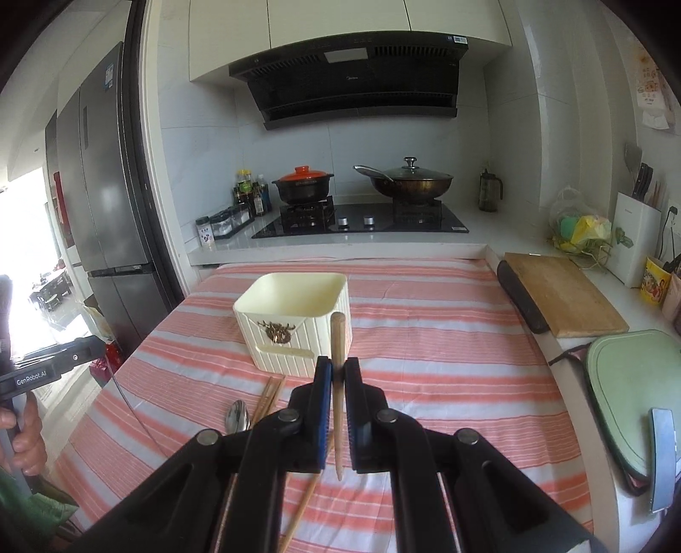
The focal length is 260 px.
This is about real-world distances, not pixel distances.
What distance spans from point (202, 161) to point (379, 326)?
998 mm

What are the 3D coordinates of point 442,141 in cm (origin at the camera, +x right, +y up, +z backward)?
(50.0, 72.2, -100.7)

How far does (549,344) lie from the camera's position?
0.323 metres

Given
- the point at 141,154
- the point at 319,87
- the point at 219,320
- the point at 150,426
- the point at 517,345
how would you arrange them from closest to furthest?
the point at 150,426, the point at 517,345, the point at 219,320, the point at 141,154, the point at 319,87

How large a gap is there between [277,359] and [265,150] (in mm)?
1184

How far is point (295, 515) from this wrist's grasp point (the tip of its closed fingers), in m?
0.237

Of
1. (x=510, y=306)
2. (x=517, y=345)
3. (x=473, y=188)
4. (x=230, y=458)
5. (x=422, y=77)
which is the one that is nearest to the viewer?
(x=230, y=458)

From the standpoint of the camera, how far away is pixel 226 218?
96.5 centimetres

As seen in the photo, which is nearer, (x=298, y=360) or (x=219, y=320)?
(x=298, y=360)

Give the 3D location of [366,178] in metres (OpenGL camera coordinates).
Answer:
(0.149, 0.563, -1.181)

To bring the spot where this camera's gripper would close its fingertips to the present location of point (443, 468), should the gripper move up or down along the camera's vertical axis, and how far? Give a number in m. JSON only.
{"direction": "down", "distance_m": 0.018}

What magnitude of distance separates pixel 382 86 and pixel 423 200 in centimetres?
54.0

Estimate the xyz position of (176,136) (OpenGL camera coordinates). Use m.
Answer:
(-0.606, 0.598, -0.721)

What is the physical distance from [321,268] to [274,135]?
87.7 centimetres

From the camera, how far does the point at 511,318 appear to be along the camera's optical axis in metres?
0.460

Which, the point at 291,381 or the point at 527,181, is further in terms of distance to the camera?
the point at 527,181

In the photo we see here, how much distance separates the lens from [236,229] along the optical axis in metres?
1.023

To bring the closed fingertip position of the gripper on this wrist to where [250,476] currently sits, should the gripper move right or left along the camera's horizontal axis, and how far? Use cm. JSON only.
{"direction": "left", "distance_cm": 2.3}

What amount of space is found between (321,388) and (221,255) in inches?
34.49

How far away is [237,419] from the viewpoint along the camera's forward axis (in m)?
0.325

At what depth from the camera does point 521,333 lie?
41.9cm

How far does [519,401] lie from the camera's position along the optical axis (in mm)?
296

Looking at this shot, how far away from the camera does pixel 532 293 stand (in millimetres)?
414

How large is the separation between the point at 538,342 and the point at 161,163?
116.2 cm

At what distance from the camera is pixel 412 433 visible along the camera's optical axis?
6.9 cm

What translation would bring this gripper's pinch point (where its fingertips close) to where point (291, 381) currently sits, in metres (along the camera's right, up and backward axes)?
(-0.074, -0.106, -0.275)

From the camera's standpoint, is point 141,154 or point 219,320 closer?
point 219,320
